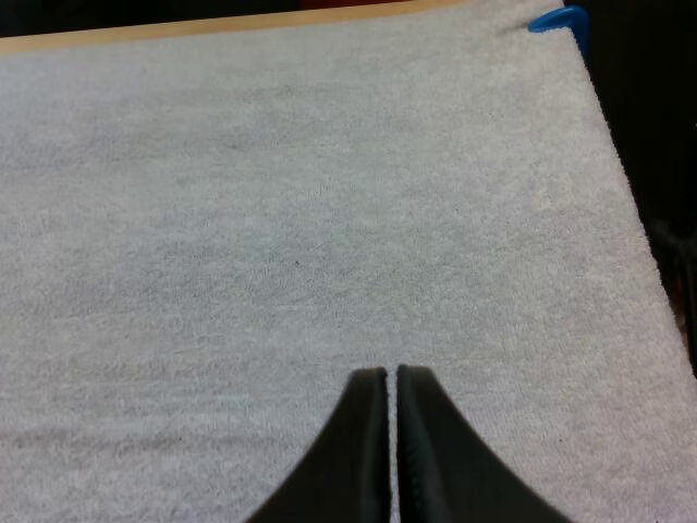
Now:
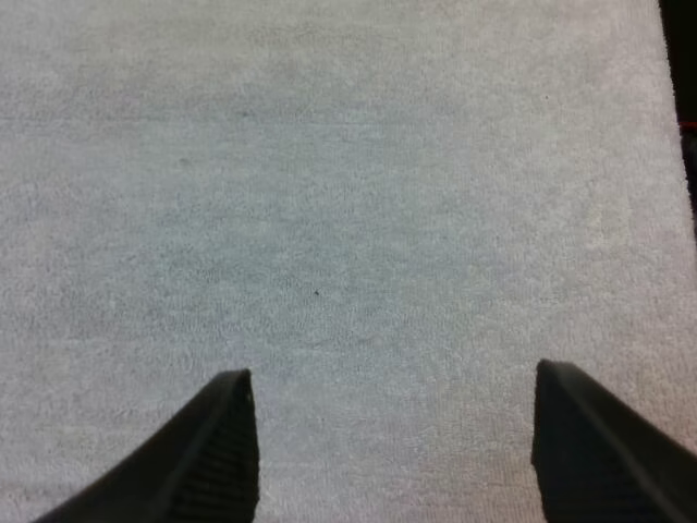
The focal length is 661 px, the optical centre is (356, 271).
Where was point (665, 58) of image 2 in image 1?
[589, 79]
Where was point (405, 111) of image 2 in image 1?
[371, 133]
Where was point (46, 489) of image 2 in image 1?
[37, 435]
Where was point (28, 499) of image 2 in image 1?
[20, 445]
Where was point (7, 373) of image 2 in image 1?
[11, 346]
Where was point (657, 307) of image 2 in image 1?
[605, 246]
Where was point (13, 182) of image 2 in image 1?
[30, 209]
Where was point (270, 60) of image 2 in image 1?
[255, 111]
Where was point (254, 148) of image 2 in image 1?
[241, 168]
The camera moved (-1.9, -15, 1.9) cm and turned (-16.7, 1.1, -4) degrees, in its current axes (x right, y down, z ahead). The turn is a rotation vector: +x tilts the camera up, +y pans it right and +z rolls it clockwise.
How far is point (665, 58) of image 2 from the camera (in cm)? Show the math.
Match in image 1: (589, 79)
Lens distortion: small
Corrected for the turn = (589, 79) rotated by (16.7, -1.1, 4) degrees = (628, -134)
Shift in y = -134 - 58 = -192 px
Pixels from centre = -134 - 271 = -405 px
Depth = (focal length · move down - pixels from centre · move ahead) / shift = (661 · (-15) - (-405) · 1.9) / (-192) = (-9915 - (-769.5)) / (-192) = -9145.5 / (-192) = 47.6 cm
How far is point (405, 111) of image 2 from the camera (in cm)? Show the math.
Match in image 1: (371, 133)
Lens distortion: small
Corrected for the turn = (371, 133) rotated by (16.7, -1.1, 4) degrees = (377, -86)
Shift in y = -86 - 111 = -197 px
Pixels from centre = -86 - 271 = -357 px
Depth = (focal length · move down - pixels from centre · move ahead) / shift = (661 · (-15) - (-357) · 1.9) / (-197) = (-9915 - (-678.3)) / (-197) = -9236.7 / (-197) = 46.9 cm
